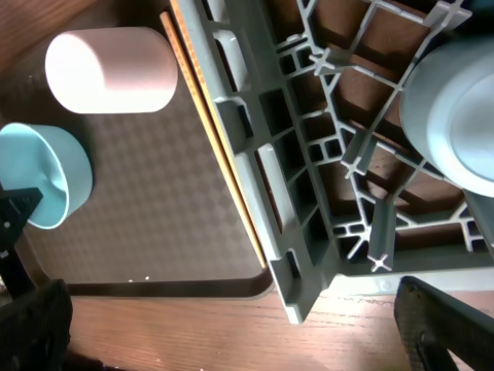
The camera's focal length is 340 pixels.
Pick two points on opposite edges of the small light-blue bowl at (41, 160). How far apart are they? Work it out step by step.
Real size ≈ 11.1 cm
Edge pixels: (9, 123), (75, 210)
Size in the image = sqrt((75 - 9)^2 + (210 - 123)^2) = 109 px
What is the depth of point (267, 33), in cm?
23.5
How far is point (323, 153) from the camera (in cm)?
24.5
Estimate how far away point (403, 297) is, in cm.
9.2
